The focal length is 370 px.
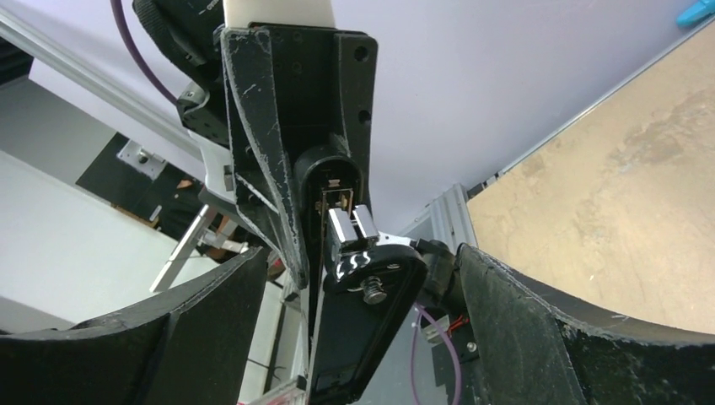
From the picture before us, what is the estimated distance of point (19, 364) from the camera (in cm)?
4.6

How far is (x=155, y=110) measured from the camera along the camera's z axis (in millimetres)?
720

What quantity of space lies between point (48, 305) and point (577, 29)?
278.5cm

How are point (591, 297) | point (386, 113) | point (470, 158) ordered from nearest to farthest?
point (591, 297) → point (386, 113) → point (470, 158)

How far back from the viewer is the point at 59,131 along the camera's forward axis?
2.778 m

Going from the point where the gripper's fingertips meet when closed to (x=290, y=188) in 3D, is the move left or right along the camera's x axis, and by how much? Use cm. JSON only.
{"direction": "left", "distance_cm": 3.2}

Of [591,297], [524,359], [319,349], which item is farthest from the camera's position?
[591,297]

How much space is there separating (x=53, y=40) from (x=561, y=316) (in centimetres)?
87.5

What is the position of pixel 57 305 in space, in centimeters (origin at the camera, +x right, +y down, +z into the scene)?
(-179.7, 57.6, 212.0)

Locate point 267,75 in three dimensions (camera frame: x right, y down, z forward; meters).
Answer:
(-0.045, -0.061, 0.169)

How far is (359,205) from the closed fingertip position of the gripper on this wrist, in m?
0.030

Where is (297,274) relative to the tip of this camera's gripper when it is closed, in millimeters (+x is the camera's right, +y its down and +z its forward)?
(-29, 5, 19)

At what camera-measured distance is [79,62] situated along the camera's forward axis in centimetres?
65.7

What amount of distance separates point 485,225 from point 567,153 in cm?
18.4

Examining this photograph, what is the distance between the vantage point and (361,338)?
6.23 inches

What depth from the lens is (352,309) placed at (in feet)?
0.474

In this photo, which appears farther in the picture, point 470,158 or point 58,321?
point 58,321

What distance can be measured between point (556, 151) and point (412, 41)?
1.037ft

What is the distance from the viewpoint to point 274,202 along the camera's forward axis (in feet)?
0.621

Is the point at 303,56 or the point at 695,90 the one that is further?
the point at 695,90

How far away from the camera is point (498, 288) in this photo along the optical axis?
109 mm

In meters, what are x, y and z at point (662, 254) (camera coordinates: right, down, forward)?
(0.347, 0.055, 0.421)

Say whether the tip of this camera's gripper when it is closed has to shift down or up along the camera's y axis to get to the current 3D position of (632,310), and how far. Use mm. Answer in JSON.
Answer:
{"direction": "down", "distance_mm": 91}

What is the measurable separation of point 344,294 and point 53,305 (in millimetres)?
2727

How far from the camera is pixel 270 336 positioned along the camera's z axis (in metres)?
2.977

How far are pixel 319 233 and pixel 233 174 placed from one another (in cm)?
7.8

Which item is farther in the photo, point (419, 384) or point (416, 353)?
point (416, 353)
